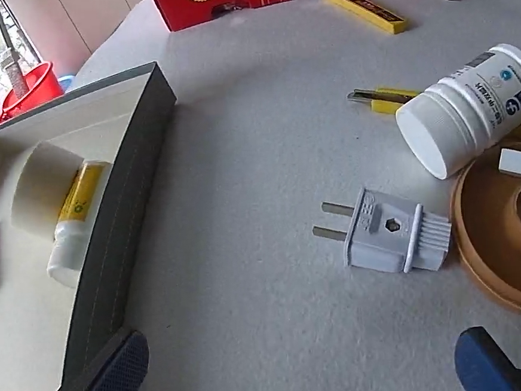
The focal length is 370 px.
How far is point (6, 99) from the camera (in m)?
1.113
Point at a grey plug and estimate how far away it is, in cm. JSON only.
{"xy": [384, 237], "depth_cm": 14.2}
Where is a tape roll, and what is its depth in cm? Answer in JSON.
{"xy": [42, 189], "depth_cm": 15.4}
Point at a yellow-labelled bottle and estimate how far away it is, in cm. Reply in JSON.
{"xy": [74, 219], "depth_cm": 15.1}
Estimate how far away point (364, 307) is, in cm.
14.6
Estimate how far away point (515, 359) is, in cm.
12.0
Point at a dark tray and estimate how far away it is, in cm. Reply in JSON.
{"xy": [113, 261], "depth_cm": 16.1}
